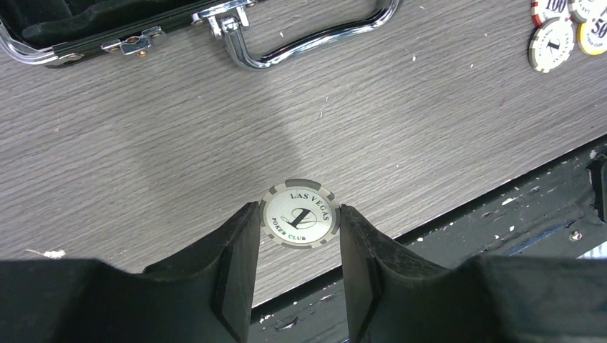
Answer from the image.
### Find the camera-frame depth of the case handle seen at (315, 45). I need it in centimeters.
18.8 cm.

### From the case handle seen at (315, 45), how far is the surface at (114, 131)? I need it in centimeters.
13.1 cm.

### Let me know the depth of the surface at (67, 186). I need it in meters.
0.183 m.

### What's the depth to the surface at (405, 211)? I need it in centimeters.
24.7 cm.

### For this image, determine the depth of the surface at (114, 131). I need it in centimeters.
18.2 cm.

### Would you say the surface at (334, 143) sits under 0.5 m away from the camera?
Yes.

